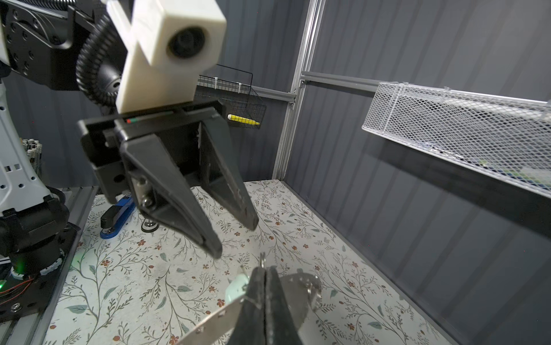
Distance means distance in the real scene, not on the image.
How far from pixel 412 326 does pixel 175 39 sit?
644 millimetres

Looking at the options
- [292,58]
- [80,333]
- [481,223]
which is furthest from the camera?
[292,58]

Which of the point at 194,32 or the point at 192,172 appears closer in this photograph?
the point at 194,32

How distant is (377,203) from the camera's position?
58.9 centimetres

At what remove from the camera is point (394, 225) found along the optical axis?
55.1 centimetres

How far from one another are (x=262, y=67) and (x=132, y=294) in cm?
75.1

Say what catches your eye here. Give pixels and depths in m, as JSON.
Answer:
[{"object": "blue-and-black stapler", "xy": [116, 215], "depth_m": 0.503}]

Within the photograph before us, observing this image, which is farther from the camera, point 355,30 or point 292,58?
point 292,58

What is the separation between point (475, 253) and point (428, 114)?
29.8 centimetres

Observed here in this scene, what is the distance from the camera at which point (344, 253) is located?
0.60m

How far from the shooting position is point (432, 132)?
38.1 cm

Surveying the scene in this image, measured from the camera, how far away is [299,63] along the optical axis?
31.82 inches

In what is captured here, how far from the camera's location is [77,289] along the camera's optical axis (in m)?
0.37

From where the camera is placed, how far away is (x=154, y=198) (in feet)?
0.48

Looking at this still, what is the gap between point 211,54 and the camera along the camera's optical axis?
0.368 ft

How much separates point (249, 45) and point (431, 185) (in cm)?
69.3

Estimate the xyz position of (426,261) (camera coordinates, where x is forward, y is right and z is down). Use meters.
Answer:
(0.487, 0.409, 0.222)

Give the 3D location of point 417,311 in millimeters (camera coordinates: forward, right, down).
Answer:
(472, 373, 329)
